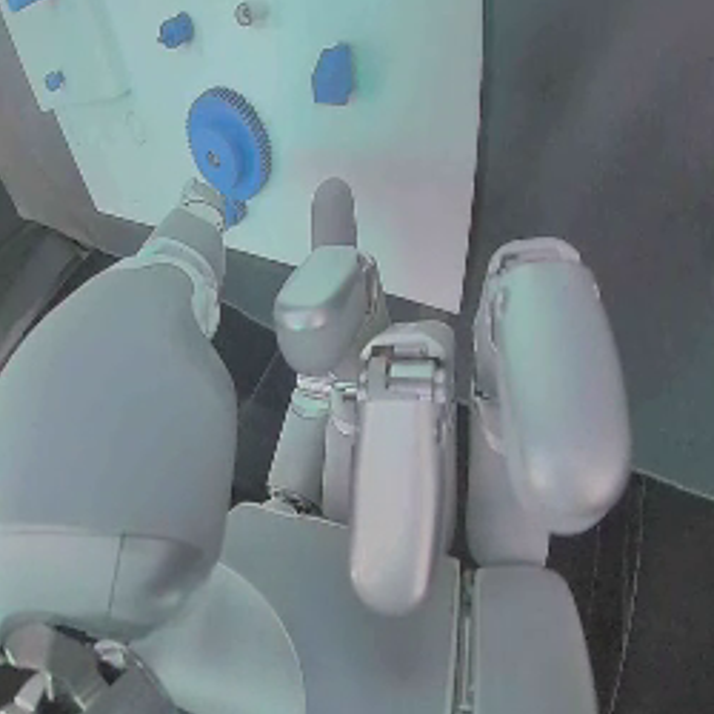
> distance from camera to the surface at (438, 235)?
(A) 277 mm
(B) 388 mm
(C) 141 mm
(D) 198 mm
D
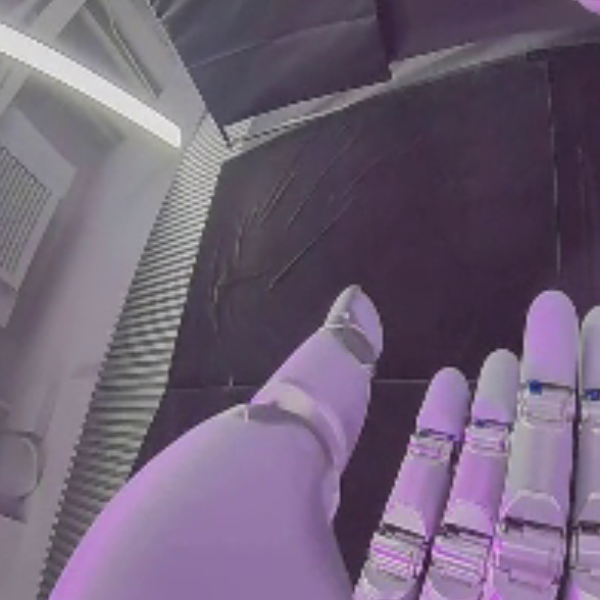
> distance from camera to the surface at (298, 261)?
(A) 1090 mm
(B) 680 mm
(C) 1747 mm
A
